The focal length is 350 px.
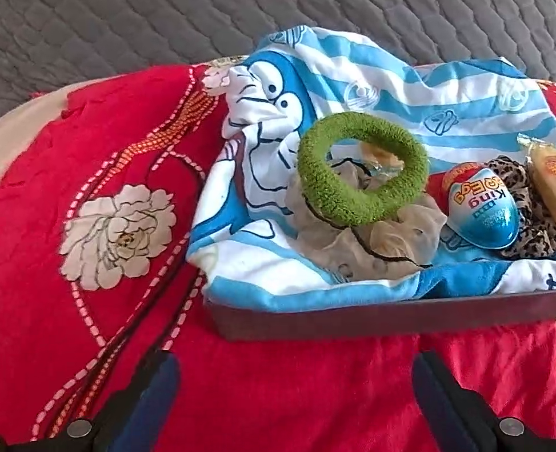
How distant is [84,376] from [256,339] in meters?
0.10

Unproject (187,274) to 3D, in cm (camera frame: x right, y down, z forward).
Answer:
(-5.6, 2.9, 21.2)

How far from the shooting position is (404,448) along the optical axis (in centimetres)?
13.7

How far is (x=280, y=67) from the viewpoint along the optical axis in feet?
0.92

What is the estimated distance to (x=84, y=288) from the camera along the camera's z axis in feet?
0.65

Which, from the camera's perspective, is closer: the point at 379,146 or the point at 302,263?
the point at 302,263

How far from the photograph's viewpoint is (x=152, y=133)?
1.045ft

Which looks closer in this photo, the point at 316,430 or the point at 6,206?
the point at 316,430

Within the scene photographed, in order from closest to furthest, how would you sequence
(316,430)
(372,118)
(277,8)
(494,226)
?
(316,430) < (494,226) < (372,118) < (277,8)

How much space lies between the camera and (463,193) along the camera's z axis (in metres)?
0.20

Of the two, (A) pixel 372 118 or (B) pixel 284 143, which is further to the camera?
(B) pixel 284 143

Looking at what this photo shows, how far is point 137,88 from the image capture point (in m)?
0.38

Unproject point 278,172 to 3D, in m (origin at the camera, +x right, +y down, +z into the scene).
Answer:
(0.000, -0.041, 0.268)

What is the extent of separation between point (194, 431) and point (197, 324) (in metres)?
0.06

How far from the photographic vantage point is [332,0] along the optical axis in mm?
460

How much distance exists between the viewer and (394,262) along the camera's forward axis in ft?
0.53

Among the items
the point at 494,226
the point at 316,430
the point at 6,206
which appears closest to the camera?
the point at 316,430

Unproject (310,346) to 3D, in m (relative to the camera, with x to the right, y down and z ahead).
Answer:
(0.017, 0.065, 0.183)

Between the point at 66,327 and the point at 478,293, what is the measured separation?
23.1 centimetres

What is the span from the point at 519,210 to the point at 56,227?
1.090ft

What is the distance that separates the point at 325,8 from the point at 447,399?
1.797 ft

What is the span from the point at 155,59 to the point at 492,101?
1.585ft

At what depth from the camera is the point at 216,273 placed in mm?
148
